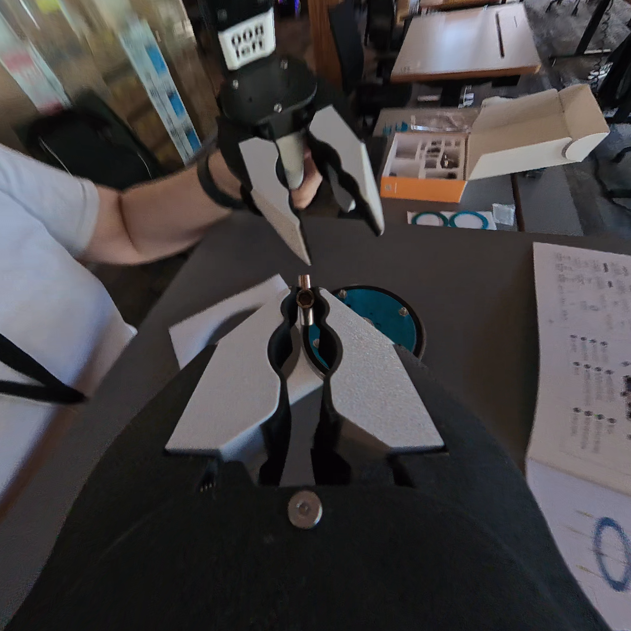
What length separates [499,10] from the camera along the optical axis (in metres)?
2.065

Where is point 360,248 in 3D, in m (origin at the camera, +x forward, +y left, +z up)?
(0.302, -0.048, 0.071)

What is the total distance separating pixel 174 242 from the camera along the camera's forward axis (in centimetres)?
39.8

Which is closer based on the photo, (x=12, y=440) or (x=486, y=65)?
(x=12, y=440)

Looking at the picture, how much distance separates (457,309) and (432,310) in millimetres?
21

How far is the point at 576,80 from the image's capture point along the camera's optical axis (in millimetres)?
2879

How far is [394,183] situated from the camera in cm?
103.6

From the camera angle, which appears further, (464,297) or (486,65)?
(486,65)

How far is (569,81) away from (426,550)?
4534 millimetres

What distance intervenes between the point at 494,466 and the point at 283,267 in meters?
0.264

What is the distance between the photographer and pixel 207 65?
3814 millimetres

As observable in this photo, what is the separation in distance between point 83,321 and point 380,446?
32.5 cm

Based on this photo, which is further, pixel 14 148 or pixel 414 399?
pixel 14 148

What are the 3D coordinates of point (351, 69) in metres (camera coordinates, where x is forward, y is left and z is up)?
(2.149, -0.270, 1.883)

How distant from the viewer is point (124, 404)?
23.3cm

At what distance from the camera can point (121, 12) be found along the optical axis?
2.144 m

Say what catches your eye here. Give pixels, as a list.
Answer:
- open cardboard box (482, 154)
- disc (380, 320)

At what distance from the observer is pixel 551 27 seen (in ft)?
12.410
